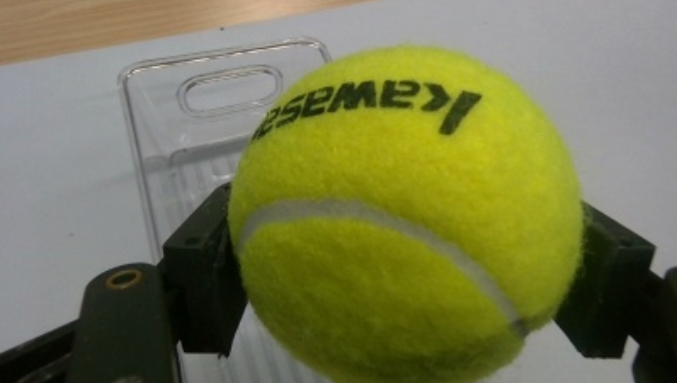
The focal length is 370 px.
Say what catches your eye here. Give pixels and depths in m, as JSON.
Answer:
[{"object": "ball", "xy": [403, 213], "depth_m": 0.051}]

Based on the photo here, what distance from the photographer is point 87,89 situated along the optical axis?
0.834ft

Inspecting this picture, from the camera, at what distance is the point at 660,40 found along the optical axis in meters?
0.365

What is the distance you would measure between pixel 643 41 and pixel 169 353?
482 mm

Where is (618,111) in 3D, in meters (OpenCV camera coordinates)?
(0.244, -0.070, 0.314)

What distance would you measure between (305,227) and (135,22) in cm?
30.6

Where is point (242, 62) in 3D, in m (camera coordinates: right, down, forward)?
(-0.067, -0.090, 0.257)

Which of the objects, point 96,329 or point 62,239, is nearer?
point 96,329

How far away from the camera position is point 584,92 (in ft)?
1.044

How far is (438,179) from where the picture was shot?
51mm

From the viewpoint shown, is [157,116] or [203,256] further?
[157,116]

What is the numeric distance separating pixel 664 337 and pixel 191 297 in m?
0.088

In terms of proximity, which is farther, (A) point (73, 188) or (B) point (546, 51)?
(B) point (546, 51)

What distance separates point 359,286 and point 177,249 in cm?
3.8

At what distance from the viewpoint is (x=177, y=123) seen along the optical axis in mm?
248

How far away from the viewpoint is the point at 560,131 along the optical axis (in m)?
0.294

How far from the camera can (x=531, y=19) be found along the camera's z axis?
1.146 ft

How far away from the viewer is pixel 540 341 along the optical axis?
21.9 centimetres
